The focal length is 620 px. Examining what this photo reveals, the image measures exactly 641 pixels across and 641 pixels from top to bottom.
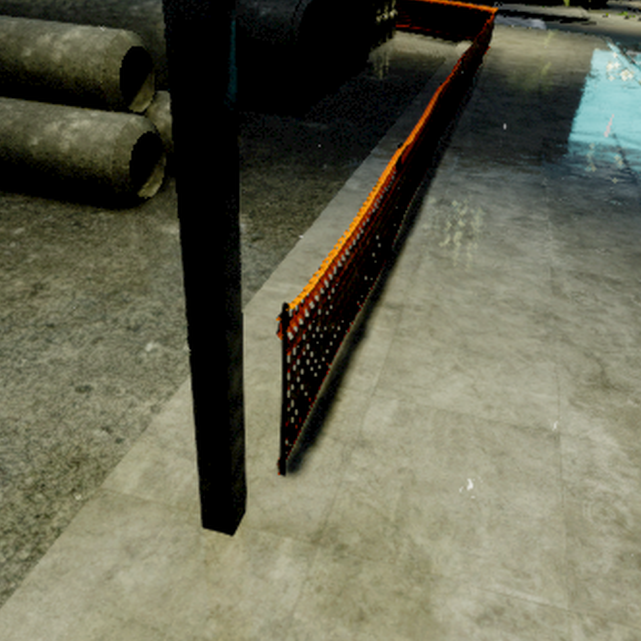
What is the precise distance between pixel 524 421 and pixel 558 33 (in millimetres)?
24042

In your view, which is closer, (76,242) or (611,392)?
(611,392)

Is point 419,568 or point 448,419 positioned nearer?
point 419,568

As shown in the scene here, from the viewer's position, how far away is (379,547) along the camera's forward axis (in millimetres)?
3249

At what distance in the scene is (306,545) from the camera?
3.25 m

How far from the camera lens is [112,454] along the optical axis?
395 centimetres

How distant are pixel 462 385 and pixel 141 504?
7.30 feet

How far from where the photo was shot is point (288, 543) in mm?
3260

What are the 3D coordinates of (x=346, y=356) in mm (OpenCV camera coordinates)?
(212, 251, 4622)

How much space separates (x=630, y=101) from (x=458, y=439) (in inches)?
482

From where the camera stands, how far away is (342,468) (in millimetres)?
3696

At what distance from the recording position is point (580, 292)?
18.3 feet

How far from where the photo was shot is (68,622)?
114 inches

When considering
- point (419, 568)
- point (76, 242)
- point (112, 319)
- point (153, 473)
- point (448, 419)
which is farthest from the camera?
point (76, 242)

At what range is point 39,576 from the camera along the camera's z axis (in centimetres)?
309

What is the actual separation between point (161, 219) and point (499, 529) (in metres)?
5.01

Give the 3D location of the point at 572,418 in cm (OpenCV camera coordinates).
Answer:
(171, 65, 411)

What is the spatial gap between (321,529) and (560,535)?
4.21 feet

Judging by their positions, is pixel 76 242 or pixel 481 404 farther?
pixel 76 242

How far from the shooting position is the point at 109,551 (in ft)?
10.5

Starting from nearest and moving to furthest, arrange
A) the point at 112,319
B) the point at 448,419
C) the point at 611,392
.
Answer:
1. the point at 448,419
2. the point at 611,392
3. the point at 112,319

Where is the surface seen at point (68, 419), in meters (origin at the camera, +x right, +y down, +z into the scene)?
(-1.61, 0.63, 4.19)

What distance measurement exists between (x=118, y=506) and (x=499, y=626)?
6.58 feet
